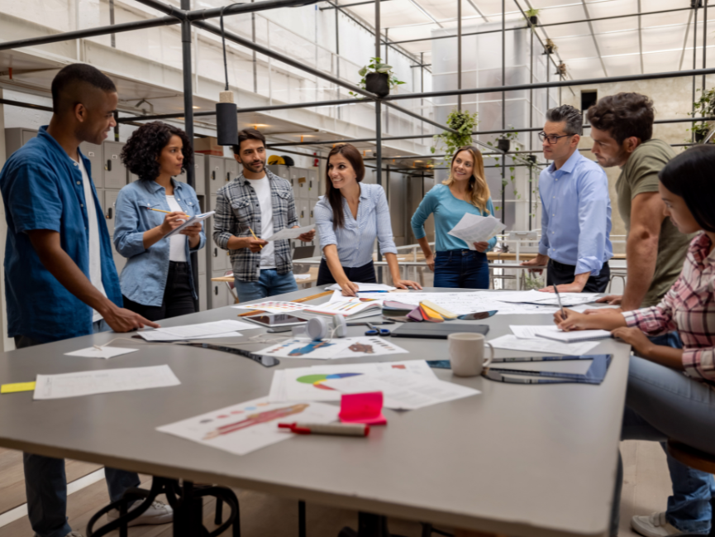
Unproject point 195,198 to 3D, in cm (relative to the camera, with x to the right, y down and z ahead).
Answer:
(-82, -36, 303)

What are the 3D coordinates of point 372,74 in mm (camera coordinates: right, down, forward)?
(101, -1287, 3922)

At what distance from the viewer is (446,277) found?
3.58 metres

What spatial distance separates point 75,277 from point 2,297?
4611 mm

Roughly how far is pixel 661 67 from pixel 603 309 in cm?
1377

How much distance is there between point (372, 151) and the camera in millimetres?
12944

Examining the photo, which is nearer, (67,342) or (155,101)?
(67,342)

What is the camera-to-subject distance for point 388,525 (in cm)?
235

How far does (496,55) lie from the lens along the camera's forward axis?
35.1 ft

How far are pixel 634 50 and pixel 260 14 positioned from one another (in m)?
7.82

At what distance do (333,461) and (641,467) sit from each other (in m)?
2.34

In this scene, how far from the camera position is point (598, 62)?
13.1 metres

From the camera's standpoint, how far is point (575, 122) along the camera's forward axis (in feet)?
10.2

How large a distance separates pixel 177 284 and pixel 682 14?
1050 cm

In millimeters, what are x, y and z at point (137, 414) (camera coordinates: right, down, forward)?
(-426, 282, 1166)

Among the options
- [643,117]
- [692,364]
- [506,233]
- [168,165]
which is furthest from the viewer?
[506,233]

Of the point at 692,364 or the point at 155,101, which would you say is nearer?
the point at 692,364

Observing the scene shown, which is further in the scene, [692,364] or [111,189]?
[111,189]

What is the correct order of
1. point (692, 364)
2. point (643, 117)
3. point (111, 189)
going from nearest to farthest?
point (692, 364) < point (643, 117) < point (111, 189)

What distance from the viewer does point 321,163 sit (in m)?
13.2

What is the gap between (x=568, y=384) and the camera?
1274mm

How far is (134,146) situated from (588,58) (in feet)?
40.8

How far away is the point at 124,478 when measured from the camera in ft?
7.58
